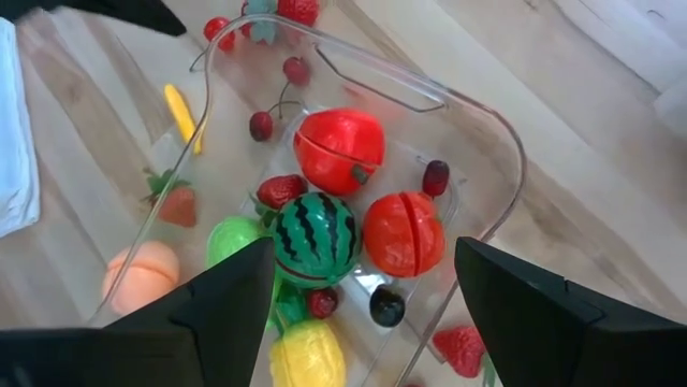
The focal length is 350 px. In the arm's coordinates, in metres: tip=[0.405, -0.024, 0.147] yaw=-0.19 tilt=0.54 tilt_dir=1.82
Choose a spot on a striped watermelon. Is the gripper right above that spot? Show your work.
Striped watermelon: pixel (315, 239)
Spot straight below the gripper: (401, 245)
Error right in the picture ~ -0.049 m
Error up in the picture ~ 0.003 m
Picture right, in the arm's axes = (cos(yaw), sin(yaw)) = (cos(-0.19), sin(-0.19)) = (0.982, -0.189)
Picture up, in the arm's axes = (-sin(yaw), cos(yaw)) = (0.189, 0.982)
Move = error right * picture right + error up * picture up = -0.049 * (0.982, -0.189) + 0.003 * (0.189, 0.982) = (-0.048, 0.012) m
Target = tip + move = (0.405, -0.024) + (-0.048, 0.012) = (0.357, -0.012) m
Length of the move = sqrt((-0.048)**2 + 0.012**2) = 0.049 m
Lined up (within 0.02 m)? 0.049 >= 0.02, so no
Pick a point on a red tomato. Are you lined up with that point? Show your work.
Red tomato: pixel (405, 233)
Spot straight below the gripper: (401, 245)
Error right in the picture ~ 0.002 m
Error up in the picture ~ 0.006 m
Picture right, in the arm's axes = (cos(yaw), sin(yaw)) = (cos(-0.19), sin(-0.19)) = (0.982, -0.189)
Picture up, in the arm's axes = (-sin(yaw), cos(yaw)) = (0.189, 0.982)
Move = error right * picture right + error up * picture up = 0.002 * (0.982, -0.189) + 0.006 * (0.189, 0.982) = (0.003, 0.006) m
Target = tip + move = (0.405, -0.024) + (0.003, 0.006) = (0.408, -0.018) m
Length of the move = sqrt(0.003**2 + 0.006**2) = 0.007 m
Lined up (within 0.02 m)? 0.007 < 0.02, so yes
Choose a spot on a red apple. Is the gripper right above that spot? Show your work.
Red apple: pixel (338, 151)
Spot straight below the gripper: (401, 245)
Error right in the picture ~ -0.037 m
Error up in the picture ~ 0.057 m
Picture right, in the arm's axes = (cos(yaw), sin(yaw)) = (cos(-0.19), sin(-0.19)) = (0.982, -0.189)
Picture up, in the arm's axes = (-sin(yaw), cos(yaw)) = (0.189, 0.982)
Move = error right * picture right + error up * picture up = -0.037 * (0.982, -0.189) + 0.057 * (0.189, 0.982) = (-0.026, 0.063) m
Target = tip + move = (0.405, -0.024) + (-0.026, 0.063) = (0.379, 0.039) m
Length of the move = sqrt((-0.026)**2 + 0.063**2) = 0.068 m
Lined up (within 0.02 m)? 0.068 >= 0.02, so no
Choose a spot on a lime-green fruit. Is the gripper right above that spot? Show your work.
Lime-green fruit: pixel (233, 241)
Spot straight below the gripper: (401, 245)
Error right in the picture ~ -0.110 m
Error up in the picture ~ 0.001 m
Picture right, in the arm's axes = (cos(yaw), sin(yaw)) = (cos(-0.19), sin(-0.19)) = (0.982, -0.189)
Picture up, in the arm's axes = (-sin(yaw), cos(yaw)) = (0.189, 0.982)
Move = error right * picture right + error up * picture up = -0.110 * (0.982, -0.189) + 0.001 * (0.189, 0.982) = (-0.108, 0.022) m
Target = tip + move = (0.405, -0.024) + (-0.108, 0.022) = (0.297, -0.002) m
Length of the move = sqrt((-0.108)**2 + 0.022**2) = 0.110 m
Lined up (within 0.02 m)? 0.110 >= 0.02, so no
